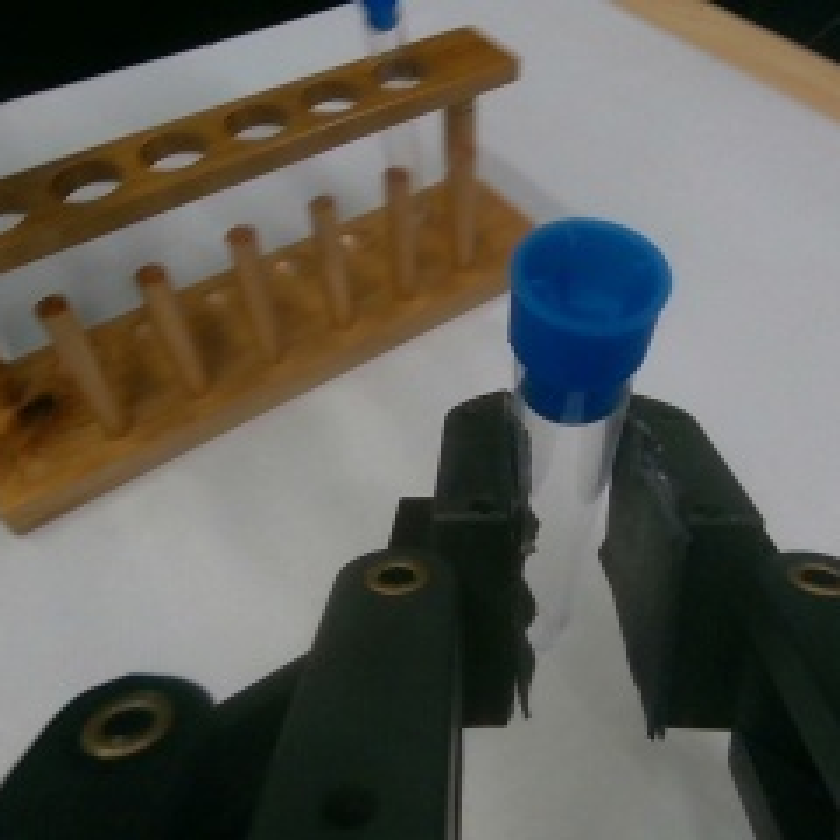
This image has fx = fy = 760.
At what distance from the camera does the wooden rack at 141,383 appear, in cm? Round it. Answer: 28 centimeters
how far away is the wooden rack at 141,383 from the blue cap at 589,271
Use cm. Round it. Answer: 26 centimeters
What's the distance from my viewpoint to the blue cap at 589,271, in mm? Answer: 66 millimeters
